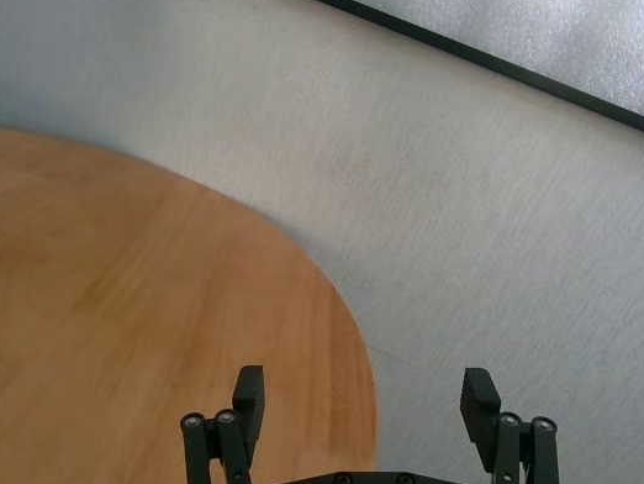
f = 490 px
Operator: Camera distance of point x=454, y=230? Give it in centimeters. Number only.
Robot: 53.3
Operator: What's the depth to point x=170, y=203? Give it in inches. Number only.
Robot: 21.0
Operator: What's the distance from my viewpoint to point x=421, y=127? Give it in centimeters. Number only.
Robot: 50.2
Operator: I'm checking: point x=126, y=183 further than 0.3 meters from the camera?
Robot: Yes
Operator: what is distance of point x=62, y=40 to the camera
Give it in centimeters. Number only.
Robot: 58.0
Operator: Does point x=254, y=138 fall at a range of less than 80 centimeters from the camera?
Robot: Yes
